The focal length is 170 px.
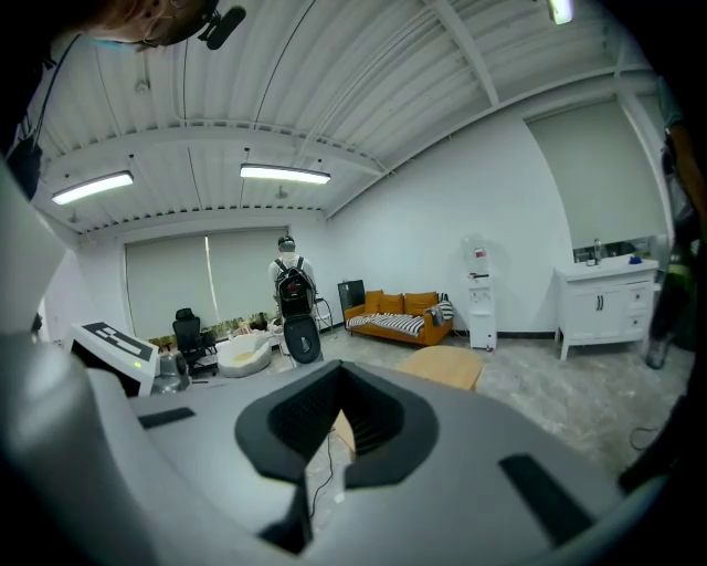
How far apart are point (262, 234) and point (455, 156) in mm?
3518

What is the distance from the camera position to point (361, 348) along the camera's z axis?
243.4 centimetres

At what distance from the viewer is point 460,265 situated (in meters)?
1.89

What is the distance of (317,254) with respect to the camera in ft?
11.89

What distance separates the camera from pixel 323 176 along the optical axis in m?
1.93

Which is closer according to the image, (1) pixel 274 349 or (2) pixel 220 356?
(2) pixel 220 356

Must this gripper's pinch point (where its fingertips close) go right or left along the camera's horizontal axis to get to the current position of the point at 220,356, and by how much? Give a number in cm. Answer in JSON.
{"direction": "left", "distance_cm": 191.3}

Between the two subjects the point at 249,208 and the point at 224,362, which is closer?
the point at 224,362

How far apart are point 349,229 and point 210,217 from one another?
271.6 centimetres

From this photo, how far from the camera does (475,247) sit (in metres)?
1.53

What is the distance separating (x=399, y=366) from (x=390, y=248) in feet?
6.83

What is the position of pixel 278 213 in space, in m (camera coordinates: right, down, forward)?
(-1.357, -1.409, 3.140)

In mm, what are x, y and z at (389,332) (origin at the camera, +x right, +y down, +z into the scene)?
(606, 682, 2210)

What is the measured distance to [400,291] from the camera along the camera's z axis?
270.3cm

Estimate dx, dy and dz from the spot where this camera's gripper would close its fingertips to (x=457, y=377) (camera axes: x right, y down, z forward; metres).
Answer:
(0.626, 0.469, 0.637)

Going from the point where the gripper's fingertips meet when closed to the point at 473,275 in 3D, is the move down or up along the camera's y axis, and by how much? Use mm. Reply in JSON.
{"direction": "up", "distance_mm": 130}

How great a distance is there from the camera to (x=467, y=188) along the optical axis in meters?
1.61

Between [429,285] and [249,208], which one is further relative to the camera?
[249,208]

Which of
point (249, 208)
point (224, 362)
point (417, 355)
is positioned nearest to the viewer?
point (417, 355)

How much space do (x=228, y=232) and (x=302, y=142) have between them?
2192mm

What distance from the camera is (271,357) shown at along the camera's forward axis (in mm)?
2511

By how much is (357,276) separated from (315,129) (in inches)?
104.15

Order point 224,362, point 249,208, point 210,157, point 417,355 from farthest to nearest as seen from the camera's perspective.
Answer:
point 249,208 > point 224,362 > point 210,157 > point 417,355

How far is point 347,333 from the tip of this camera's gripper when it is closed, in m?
3.34

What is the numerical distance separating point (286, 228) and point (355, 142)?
7.379ft

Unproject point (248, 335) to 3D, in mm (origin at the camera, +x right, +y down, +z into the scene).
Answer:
(-1705, 924, 2616)

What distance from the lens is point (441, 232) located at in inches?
78.99
